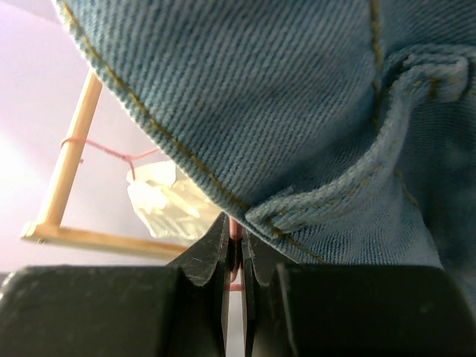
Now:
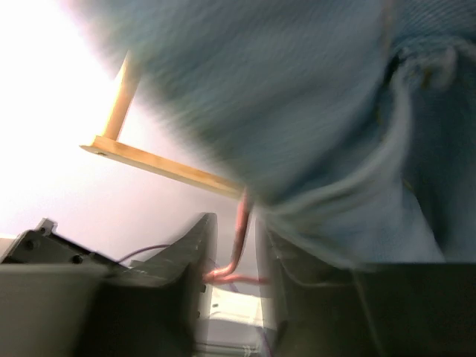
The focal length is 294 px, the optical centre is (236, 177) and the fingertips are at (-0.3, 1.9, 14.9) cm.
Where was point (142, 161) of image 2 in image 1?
[86, 240]
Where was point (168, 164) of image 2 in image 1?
[113, 239]
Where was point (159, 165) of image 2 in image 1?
[104, 241]
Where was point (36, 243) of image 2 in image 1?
out of view
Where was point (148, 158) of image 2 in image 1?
[92, 236]
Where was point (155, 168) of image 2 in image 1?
[99, 245]
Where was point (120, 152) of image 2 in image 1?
[62, 235]
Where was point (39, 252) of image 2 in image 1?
out of view
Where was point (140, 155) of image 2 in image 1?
[84, 235]
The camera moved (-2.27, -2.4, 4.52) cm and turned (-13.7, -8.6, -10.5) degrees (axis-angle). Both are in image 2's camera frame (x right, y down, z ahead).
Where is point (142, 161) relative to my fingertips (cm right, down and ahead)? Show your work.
In image 1: (86, 240)
Lens distortion: small, but the parallax is too slight for a reliable depth
Estimated depth ≈ 38.2 cm
Right of the camera = (x - centre x) × depth / focal length = (142 - 236) × 38.2 / 294 = -12.2 cm
Down from the camera = (y - centre y) × depth / focal length = (161 - 177) × 38.2 / 294 = -2.1 cm
Offset = (right, down, depth) - fingertips = (-12.2, -2.1, 38.2) - (-0.3, 1.9, 14.9) = (-11.9, -4.0, 23.3) cm
Between the fingers? no
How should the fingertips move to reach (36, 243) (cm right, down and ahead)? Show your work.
In image 1: out of view, so can't triangulate
Estimated depth ≈ 20.4 cm
Right of the camera ≈ -14.1 cm
Down from the camera ≈ 4.7 cm
Offset = (right, down, depth) - fingertips = (-14.1, 4.7, 20.4) - (-0.3, 1.9, 14.9) = (-13.8, 2.8, 5.5) cm
Between the fingers? no
